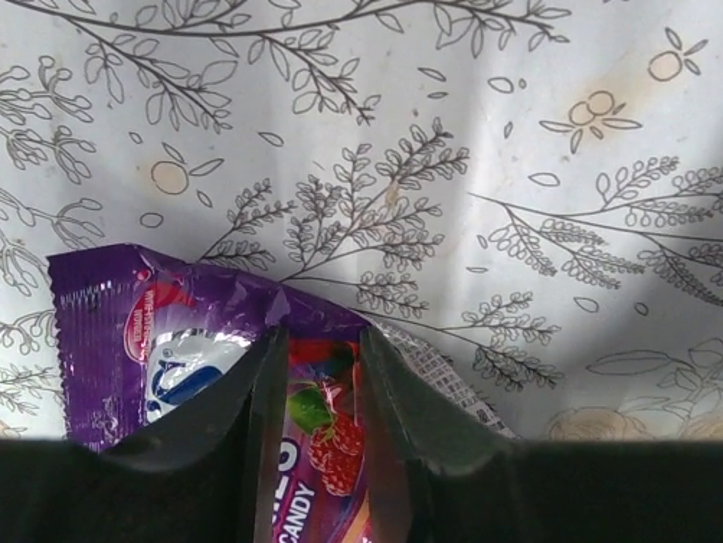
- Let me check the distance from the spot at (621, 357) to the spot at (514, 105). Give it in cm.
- about 7.6 cm
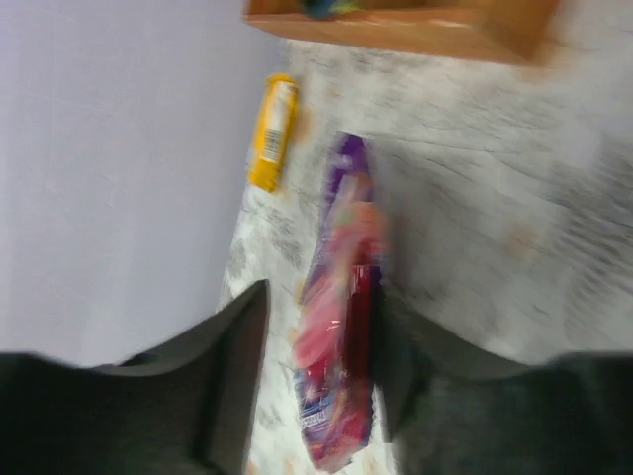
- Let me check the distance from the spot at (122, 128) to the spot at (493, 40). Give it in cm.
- about 42.6 cm
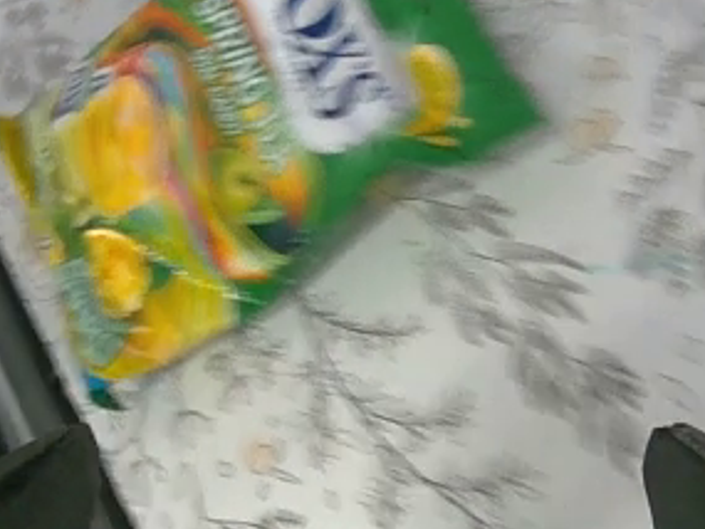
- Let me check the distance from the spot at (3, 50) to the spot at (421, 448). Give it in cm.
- about 26.6 cm
